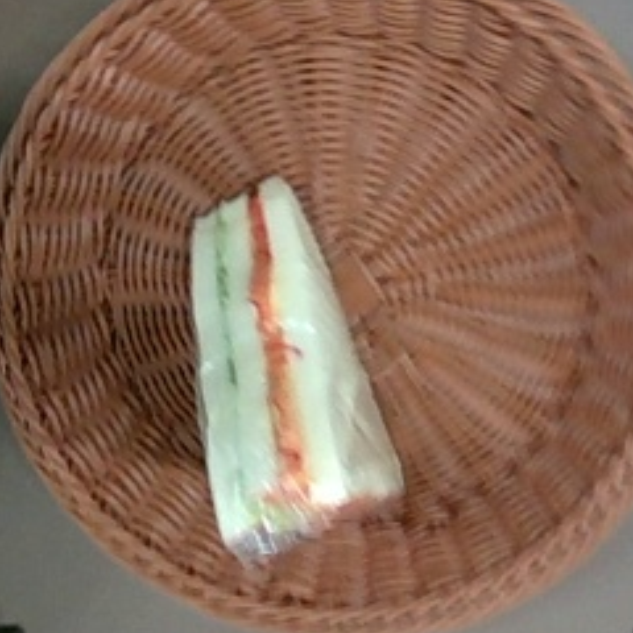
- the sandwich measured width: 6.4 cm
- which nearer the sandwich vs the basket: the sandwich
